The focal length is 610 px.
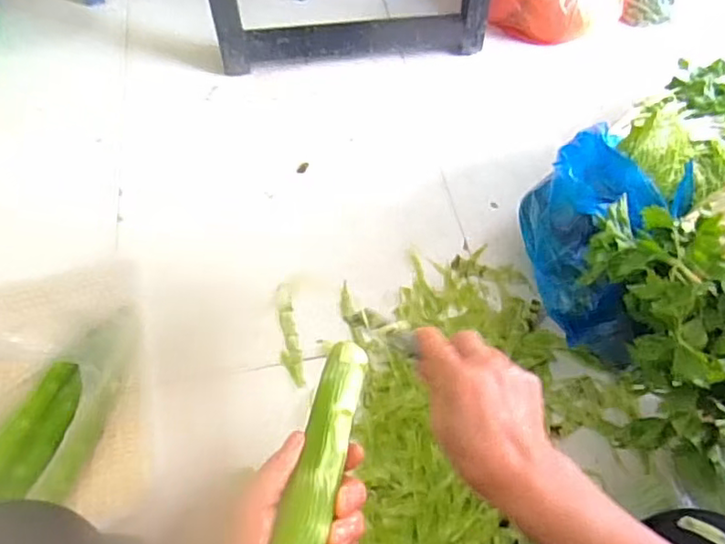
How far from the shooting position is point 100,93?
1.256m

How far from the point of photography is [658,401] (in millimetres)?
736

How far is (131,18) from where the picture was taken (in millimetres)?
1371

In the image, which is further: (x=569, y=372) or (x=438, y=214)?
(x=438, y=214)

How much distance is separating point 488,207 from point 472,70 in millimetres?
385

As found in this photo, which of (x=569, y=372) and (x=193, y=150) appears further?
(x=193, y=150)

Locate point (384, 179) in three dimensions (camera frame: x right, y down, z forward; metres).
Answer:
(0.043, -0.175, 1.149)

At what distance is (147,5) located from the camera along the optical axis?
1.401 m

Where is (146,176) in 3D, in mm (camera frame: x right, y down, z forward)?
(-391, -175, 1139)

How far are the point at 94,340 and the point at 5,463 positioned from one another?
0.194 metres

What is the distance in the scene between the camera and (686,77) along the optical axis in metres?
1.186

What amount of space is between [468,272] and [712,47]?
30.14 inches

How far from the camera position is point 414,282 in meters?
1.029

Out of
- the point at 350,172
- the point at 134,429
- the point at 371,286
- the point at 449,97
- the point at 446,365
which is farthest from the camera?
the point at 449,97

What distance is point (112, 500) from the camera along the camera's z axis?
0.857 meters

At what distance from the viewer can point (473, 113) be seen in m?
1.243

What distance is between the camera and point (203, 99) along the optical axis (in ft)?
4.069

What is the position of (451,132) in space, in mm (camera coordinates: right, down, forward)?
(179, -280, 1214)

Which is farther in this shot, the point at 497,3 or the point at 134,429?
the point at 497,3

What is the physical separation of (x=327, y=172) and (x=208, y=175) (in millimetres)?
217

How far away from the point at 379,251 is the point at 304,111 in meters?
0.366

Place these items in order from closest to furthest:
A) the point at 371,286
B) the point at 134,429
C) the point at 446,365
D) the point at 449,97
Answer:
the point at 446,365 < the point at 134,429 < the point at 371,286 < the point at 449,97

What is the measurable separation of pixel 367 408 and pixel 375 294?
0.197m
